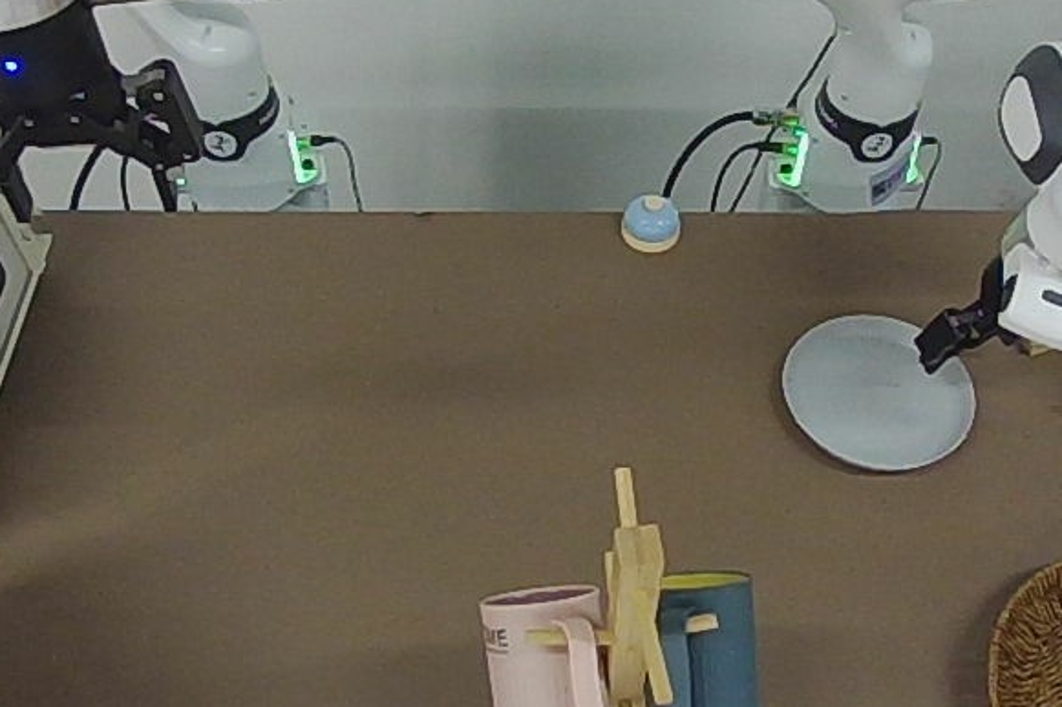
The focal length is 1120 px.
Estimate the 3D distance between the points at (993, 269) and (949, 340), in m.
0.073
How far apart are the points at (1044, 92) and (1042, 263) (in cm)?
13.5
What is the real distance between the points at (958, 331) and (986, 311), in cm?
3.0
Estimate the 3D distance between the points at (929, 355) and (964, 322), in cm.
5.1
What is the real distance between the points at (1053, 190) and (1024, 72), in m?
0.097
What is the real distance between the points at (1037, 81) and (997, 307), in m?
0.204
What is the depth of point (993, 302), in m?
0.984
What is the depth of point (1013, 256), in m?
0.924
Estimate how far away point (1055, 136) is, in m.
0.850
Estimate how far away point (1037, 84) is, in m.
0.861
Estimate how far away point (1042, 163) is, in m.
0.868
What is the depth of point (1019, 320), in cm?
90.4
